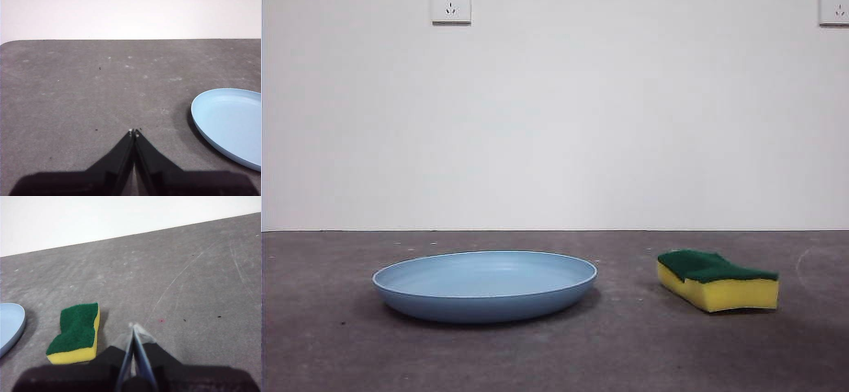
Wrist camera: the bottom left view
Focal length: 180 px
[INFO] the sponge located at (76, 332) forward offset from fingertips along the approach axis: 4.6 in
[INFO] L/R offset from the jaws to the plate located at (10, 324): left: 9.8 in
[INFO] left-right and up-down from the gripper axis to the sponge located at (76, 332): left: 3.3 in / down: 3.1 in
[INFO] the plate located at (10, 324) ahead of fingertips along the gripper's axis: 8.2 in
